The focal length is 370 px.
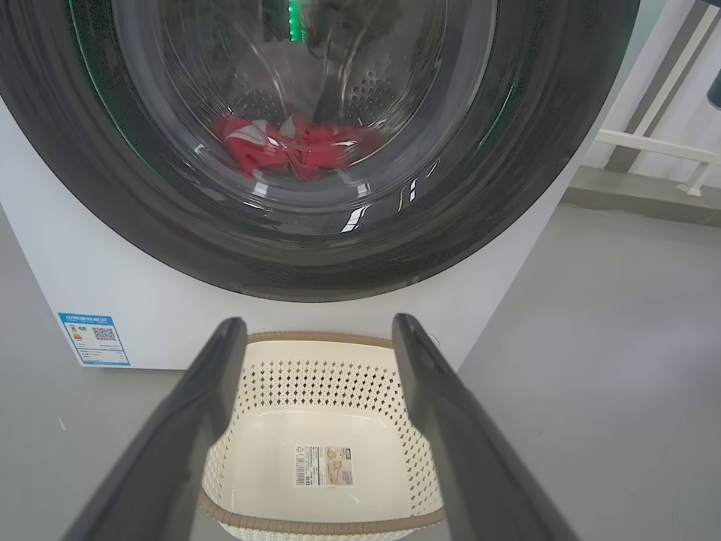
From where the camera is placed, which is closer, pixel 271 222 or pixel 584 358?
pixel 271 222

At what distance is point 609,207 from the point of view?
1.324 metres

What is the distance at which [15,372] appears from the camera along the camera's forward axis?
1.623 feet

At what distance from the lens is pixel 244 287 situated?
15.68 inches

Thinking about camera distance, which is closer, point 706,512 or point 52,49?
point 52,49

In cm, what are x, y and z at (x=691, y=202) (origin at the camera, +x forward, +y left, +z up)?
(132.3, -115.4, 23.8)

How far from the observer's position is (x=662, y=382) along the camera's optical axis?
2.424 ft

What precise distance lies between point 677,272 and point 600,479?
78.2 centimetres

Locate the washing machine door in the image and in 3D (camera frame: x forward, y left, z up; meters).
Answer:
[76, 187], at (0.306, 0.259, 0.075)

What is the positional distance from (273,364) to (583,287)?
0.801 meters

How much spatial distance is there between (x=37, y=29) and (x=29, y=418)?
491 mm

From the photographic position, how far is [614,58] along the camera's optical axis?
0.281 metres

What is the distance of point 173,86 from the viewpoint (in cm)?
33.8

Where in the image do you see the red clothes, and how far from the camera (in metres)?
(293, 146), 0.422 metres

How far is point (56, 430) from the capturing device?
0.452 meters

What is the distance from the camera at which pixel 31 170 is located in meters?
0.318

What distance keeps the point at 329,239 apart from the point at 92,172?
0.737ft

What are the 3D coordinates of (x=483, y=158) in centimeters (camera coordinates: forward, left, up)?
(33.5, -10.9, 10.0)

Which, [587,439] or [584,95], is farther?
[587,439]
